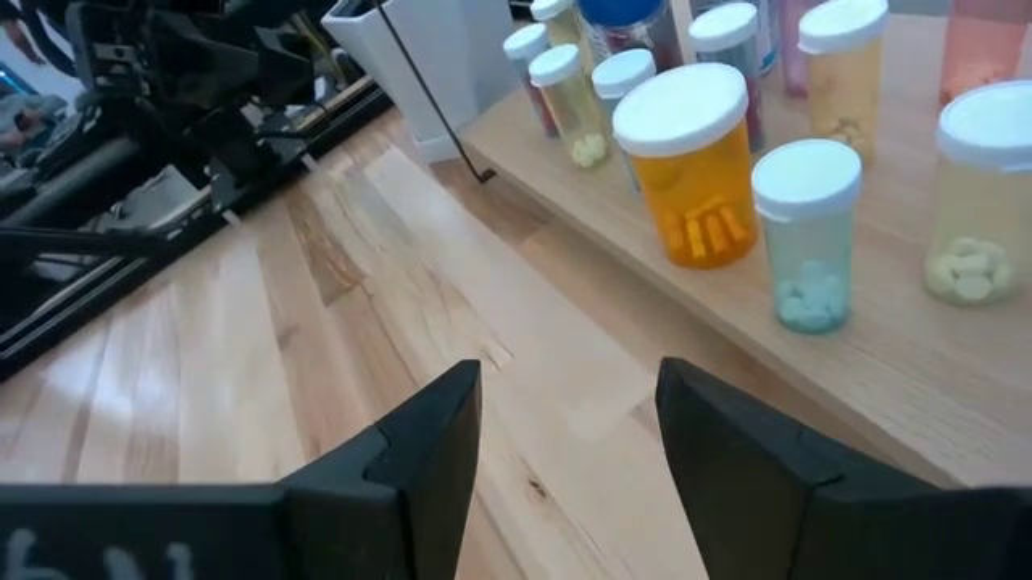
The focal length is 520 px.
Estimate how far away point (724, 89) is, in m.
0.174
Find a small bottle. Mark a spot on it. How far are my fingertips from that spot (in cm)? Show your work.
Where the fingertips would meet: at (574, 380), depth: about 10.9 cm
Small bottle: at (808, 198), depth: about 13.5 cm
Ahead = object depth - fingertip depth = 13.5 - 10.9 = 2.6 cm
Right of the fingertips: about 6.4 cm
Down from the fingertips: about -4.3 cm
Straight-line distance = sqrt(ahead^2 + right^2 + down^2) = sqrt(2.6^2 + 6.4^2 + (-4.3)^2) = 8.1 cm
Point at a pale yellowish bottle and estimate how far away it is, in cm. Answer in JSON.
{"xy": [850, 63], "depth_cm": 18.1}
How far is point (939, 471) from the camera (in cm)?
13.6
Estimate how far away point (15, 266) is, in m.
0.626
